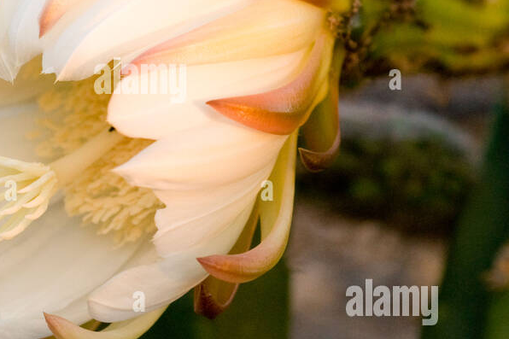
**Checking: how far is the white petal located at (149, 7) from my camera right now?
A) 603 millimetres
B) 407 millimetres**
B

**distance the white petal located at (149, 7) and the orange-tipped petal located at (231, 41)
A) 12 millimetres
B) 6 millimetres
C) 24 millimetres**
C

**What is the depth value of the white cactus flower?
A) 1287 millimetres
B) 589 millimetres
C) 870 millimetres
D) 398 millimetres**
D

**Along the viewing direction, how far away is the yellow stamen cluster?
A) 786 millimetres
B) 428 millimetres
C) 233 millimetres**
B

